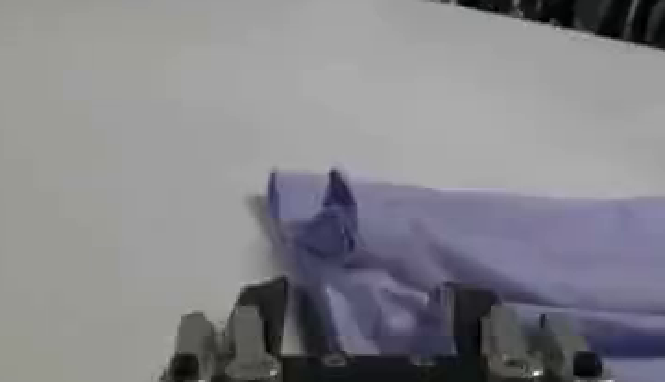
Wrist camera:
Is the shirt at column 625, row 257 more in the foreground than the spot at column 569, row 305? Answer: Nope
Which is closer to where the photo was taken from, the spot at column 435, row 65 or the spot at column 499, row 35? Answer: The spot at column 435, row 65
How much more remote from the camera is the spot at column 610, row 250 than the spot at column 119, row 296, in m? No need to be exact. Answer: 0.11 m
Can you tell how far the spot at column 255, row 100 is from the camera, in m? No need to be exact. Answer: 0.37 m
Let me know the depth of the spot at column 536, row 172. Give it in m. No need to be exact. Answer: 0.40 m
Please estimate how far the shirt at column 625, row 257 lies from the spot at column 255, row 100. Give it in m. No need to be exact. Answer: 0.22 m
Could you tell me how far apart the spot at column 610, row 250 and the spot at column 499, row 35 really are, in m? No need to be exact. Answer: 0.40 m
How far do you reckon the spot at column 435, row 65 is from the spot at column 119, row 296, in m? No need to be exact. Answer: 0.37 m
